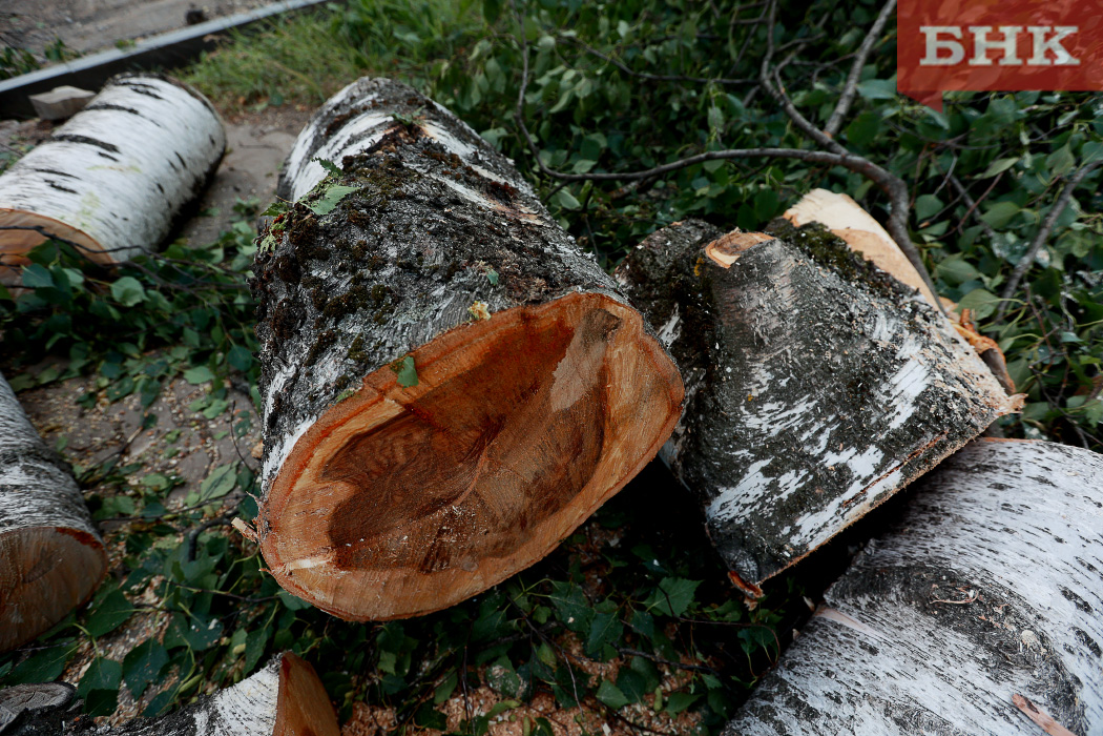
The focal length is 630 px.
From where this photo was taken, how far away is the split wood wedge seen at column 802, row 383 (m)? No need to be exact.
Close to 0.66 m.
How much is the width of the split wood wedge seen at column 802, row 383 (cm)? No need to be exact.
Looks like 32 cm.
